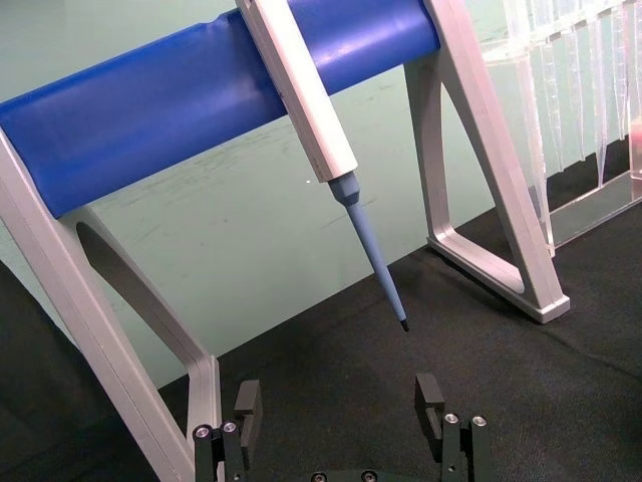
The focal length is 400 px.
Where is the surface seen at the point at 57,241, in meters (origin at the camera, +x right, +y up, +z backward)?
(-0.148, -0.004, -0.219)

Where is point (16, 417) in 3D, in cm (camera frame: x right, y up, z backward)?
(-40.9, -24.3, -52.3)

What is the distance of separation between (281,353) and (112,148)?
0.776ft

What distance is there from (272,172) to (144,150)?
436mm

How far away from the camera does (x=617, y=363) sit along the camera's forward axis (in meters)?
0.247

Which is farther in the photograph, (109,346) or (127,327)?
(127,327)

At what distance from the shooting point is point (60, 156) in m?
0.224

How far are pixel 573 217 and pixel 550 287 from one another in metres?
0.112

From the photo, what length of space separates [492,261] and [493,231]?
8.7cm

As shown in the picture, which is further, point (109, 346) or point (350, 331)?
point (350, 331)

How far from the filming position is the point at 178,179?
24.36 inches

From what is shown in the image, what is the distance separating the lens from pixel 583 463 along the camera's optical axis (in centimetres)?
20.7

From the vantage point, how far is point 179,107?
231 mm

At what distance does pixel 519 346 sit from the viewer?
283 millimetres

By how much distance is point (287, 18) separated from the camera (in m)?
0.207

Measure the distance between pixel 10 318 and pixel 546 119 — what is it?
38.30 inches

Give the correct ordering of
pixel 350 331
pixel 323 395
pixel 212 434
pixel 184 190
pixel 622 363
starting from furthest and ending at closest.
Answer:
pixel 184 190
pixel 350 331
pixel 323 395
pixel 622 363
pixel 212 434

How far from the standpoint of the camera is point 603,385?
239mm

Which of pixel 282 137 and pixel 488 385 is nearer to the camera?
pixel 488 385

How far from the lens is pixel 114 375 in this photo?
23.0cm

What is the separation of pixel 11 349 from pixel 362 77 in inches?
22.60

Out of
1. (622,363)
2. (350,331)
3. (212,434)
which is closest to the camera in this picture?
(212,434)

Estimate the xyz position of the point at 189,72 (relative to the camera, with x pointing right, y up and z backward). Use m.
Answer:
(-0.078, 0.095, -0.231)
